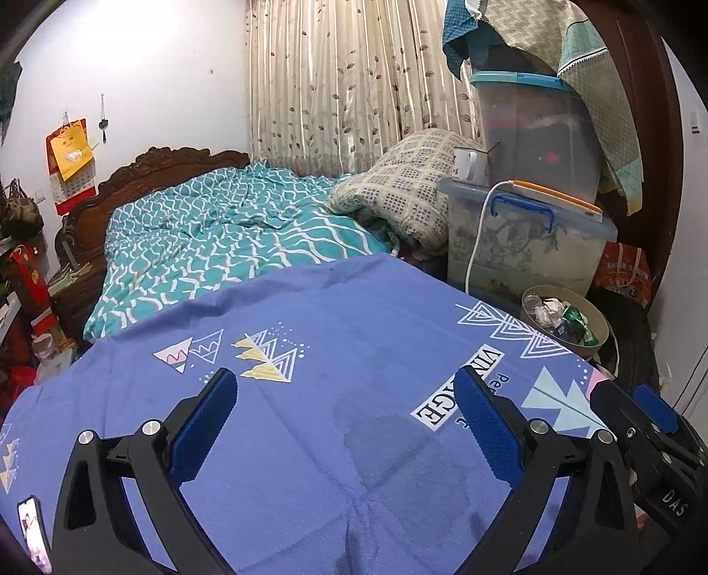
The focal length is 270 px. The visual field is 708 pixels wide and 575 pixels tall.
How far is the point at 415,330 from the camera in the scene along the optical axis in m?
0.410

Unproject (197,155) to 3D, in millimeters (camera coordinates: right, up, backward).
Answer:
(-1225, 1159, -1761)

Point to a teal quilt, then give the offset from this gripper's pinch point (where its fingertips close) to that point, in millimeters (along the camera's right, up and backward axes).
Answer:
(212, 239), offset (-529, 261, -830)

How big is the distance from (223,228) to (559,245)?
117.9 centimetres

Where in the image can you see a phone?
(32,531)

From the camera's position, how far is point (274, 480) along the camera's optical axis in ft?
0.702

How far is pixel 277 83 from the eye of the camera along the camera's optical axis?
1.597 meters

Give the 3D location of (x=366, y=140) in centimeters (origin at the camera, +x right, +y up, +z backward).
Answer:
(11.9, 92.3, -141.1)

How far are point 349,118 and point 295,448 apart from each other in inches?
66.90

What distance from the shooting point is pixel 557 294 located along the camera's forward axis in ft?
1.609

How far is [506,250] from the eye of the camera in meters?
0.561

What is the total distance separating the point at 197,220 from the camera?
1.204 metres

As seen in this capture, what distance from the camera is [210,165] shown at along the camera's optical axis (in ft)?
6.124

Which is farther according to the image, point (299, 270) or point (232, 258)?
point (232, 258)

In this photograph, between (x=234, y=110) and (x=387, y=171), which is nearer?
(x=387, y=171)

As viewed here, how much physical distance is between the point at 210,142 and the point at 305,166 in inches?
36.36

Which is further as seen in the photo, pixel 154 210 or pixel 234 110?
pixel 234 110

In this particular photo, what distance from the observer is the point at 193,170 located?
1.772 meters

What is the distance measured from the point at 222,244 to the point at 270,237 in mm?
183
